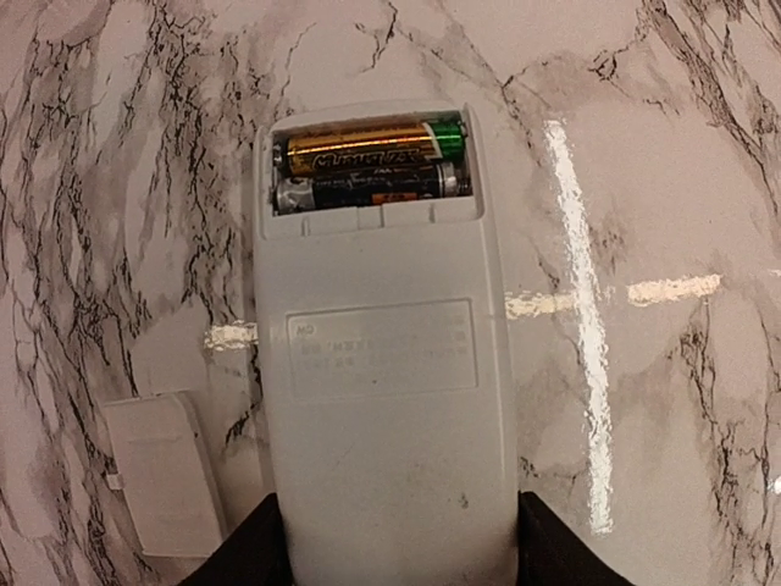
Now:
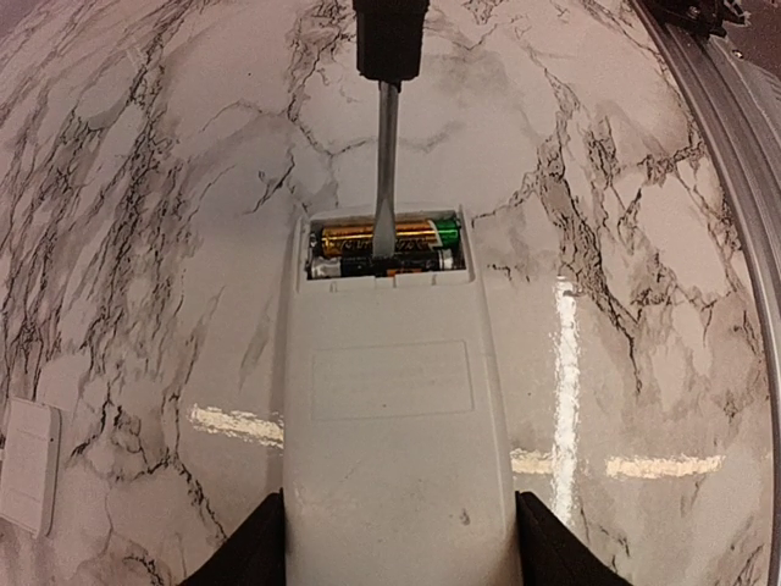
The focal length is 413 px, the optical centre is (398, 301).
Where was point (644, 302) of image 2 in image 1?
[761, 130]
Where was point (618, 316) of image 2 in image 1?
[748, 144]
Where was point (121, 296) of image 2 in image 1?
[219, 213]
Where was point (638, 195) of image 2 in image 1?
[727, 31]
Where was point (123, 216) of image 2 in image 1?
[176, 118]
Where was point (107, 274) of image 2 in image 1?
[185, 193]
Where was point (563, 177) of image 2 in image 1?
[667, 13]
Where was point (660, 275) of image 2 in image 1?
[765, 106]
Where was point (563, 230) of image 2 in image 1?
[686, 64]
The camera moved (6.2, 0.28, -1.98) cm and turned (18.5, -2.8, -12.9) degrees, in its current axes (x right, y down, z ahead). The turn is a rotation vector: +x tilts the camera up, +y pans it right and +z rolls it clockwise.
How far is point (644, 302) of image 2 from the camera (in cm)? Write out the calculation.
Match in image 1: (761, 130)
Lens distortion: too large to triangulate
Depth ≈ 12.6 cm
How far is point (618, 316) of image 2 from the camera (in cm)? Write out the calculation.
Match in image 1: (748, 144)
Lens distortion: too large to triangulate
Depth ≈ 12.4 cm
